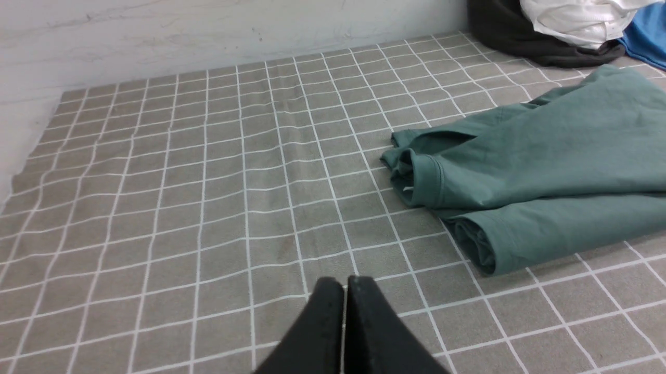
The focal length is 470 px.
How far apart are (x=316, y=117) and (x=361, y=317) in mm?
552

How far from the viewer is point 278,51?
2.572ft

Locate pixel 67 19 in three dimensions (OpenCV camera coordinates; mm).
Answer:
(-400, -260, 705)

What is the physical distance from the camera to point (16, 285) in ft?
1.466

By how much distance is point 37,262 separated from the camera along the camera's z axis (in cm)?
46.7

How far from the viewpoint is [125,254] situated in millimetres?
465

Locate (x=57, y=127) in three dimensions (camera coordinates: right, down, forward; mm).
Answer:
(-398, -95, 677)

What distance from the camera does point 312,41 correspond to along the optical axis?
0.780 metres

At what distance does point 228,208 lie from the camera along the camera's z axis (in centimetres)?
50.4

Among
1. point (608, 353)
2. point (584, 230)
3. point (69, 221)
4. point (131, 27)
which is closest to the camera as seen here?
point (608, 353)

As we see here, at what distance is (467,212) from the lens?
1.423 ft

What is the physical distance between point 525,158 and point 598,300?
16.1 centimetres

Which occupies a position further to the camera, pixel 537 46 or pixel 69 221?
pixel 537 46

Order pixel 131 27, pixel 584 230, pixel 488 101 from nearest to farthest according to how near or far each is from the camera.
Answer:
pixel 584 230 → pixel 488 101 → pixel 131 27

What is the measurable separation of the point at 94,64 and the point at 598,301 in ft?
2.506

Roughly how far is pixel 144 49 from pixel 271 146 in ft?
1.066

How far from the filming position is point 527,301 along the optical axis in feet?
1.250

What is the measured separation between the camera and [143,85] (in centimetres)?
75.6

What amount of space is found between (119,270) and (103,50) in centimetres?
44.8

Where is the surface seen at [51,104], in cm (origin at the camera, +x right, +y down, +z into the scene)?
(-44.4, -13.9, 73.8)

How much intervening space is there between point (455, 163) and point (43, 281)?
0.419 m
